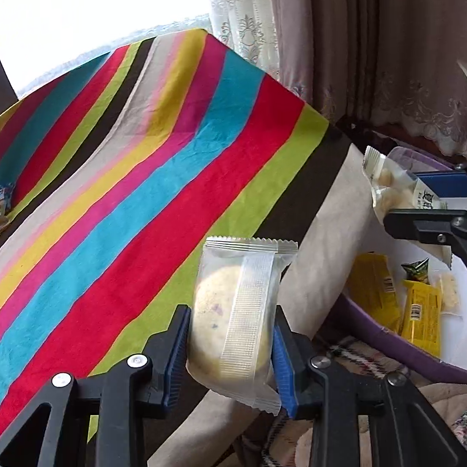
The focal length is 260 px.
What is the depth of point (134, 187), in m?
0.319
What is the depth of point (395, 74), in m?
0.999
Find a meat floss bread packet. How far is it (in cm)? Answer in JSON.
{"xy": [420, 329], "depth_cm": 24.2}
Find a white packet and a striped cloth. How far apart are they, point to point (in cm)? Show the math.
White packet: pixel (240, 270), depth ≈ 11.5 cm
Striped cloth: pixel (167, 143), depth ≈ 37.5 cm
Offset across the image ≈ 19.3 cm
Depth offset = 37.5 − 11.5 = 26.0 cm
Distance = √(offset across the image² + depth offset²) = √(19.3² + 26.0²) = 32.4 cm
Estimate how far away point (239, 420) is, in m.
0.158
